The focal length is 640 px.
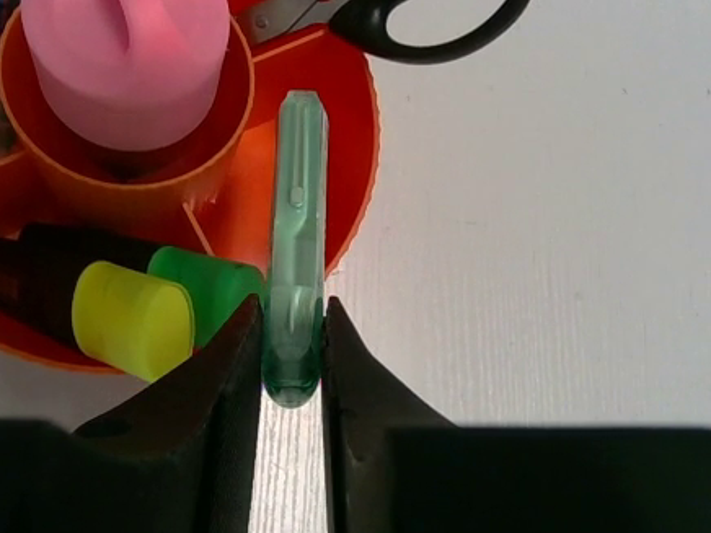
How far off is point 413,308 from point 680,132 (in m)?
0.191

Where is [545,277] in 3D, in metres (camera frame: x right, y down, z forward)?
(0.093, 0.005, 0.319)

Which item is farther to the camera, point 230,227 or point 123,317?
point 230,227

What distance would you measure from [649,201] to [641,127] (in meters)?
0.041

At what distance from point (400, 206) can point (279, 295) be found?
174 millimetres

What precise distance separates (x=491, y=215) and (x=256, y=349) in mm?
218

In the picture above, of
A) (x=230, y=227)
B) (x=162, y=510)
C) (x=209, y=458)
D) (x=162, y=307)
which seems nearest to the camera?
(x=162, y=510)

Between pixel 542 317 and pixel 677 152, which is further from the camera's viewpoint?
pixel 677 152

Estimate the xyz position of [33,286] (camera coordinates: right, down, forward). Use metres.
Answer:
(-0.092, 0.006, 0.178)

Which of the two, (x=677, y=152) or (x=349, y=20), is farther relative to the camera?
(x=677, y=152)

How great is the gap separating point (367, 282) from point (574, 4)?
0.660ft

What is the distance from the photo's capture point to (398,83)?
31.2cm

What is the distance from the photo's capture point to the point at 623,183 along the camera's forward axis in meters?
0.342

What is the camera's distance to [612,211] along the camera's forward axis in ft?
1.106

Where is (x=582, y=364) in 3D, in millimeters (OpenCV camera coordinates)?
(110, 47, 317)

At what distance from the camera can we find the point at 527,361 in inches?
12.15

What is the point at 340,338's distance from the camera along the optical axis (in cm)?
11.7

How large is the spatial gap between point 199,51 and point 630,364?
27.6 cm

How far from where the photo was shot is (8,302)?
18.5cm

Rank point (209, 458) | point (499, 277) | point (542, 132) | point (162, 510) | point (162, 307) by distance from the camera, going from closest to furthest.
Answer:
point (162, 510)
point (209, 458)
point (162, 307)
point (499, 277)
point (542, 132)

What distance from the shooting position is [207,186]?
17.2 cm

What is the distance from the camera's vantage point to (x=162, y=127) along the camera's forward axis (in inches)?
5.44

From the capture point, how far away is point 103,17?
0.383 feet
